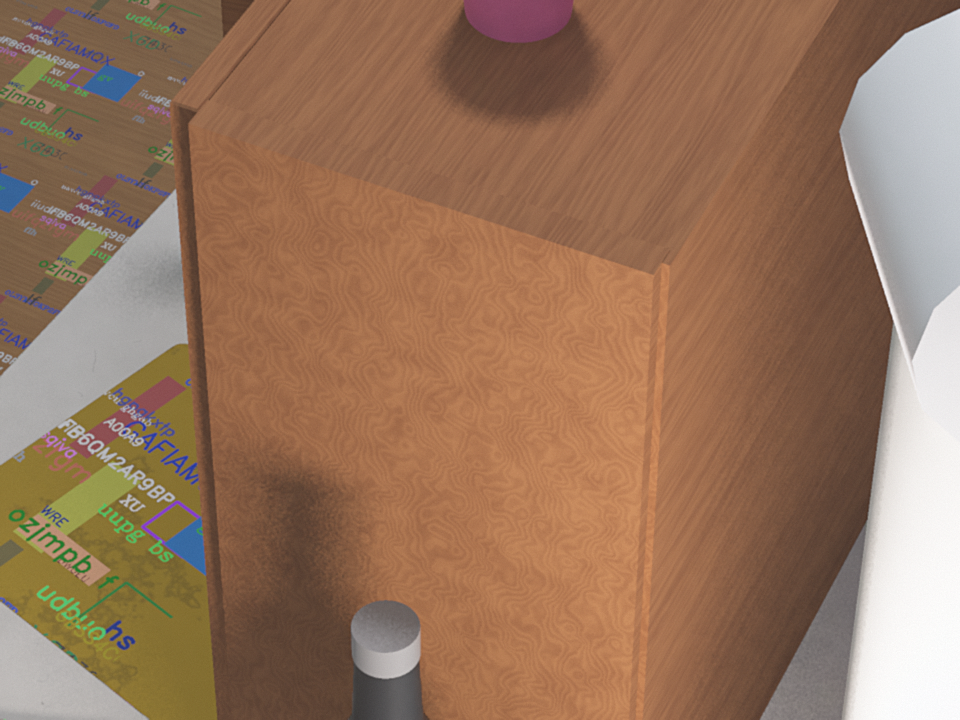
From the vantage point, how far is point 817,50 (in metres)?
1.494

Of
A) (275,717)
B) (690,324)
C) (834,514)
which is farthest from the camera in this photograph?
(834,514)

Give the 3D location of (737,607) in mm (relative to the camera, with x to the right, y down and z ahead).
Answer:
(127, 122, 1696)

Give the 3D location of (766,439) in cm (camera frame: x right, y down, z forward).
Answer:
(13.7, 3.8, 163.9)

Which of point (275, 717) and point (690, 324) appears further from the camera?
point (275, 717)

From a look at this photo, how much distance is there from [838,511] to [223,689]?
14.08 inches

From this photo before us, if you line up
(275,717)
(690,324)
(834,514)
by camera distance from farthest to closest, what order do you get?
(834,514)
(275,717)
(690,324)

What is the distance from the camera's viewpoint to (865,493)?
1907 millimetres

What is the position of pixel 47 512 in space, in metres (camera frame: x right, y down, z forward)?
(-0.244, 0.086, 1.937)

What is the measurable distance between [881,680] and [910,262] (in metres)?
0.227

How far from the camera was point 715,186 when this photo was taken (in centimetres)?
141.5

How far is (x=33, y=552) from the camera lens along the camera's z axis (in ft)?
6.285

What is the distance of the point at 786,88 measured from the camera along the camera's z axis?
1465mm

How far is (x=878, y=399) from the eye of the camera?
1.858m

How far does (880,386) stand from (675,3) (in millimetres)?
413

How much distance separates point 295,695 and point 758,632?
0.812ft

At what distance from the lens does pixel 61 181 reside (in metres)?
3.528

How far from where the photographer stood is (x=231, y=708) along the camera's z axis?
1713 millimetres

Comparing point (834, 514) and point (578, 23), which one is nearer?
point (578, 23)

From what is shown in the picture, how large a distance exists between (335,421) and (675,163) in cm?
20.9

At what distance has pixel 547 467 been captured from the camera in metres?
1.484

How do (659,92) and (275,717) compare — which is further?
(275,717)

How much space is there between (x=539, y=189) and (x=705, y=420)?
16.0cm
